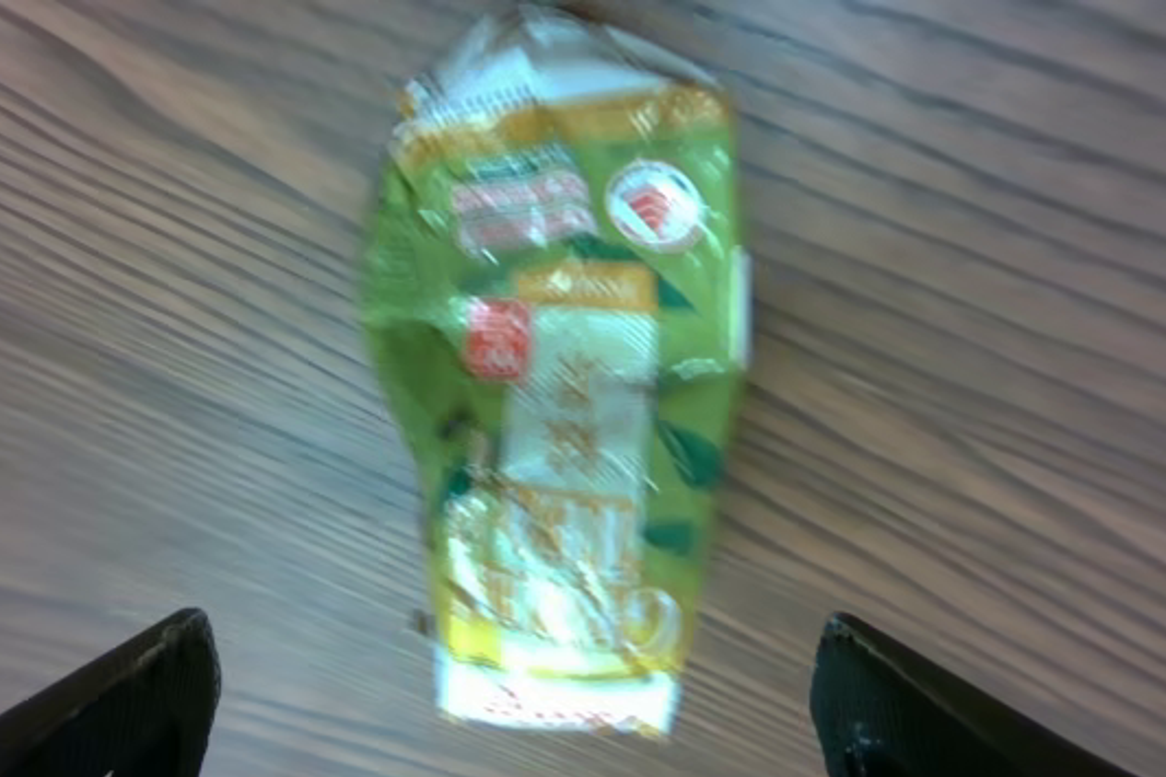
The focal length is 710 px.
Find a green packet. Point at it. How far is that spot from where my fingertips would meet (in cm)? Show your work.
Where the fingertips would meet: pixel (510, 651), depth ≈ 9.5 cm
Green packet: pixel (558, 276), depth ≈ 11.7 cm
Forward = object depth − fingertip depth = 11.7 − 9.5 = 2.2 cm
Right of the fingertips ≈ 0.8 cm
Down from the fingertips ≈ -5.4 cm
Straight-line distance = √(forward² + right² + down²) = √(2.2² + 0.8² + (-5.4)²) = 5.9 cm
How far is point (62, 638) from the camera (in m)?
0.222
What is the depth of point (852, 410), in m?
0.156
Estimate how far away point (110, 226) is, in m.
0.156
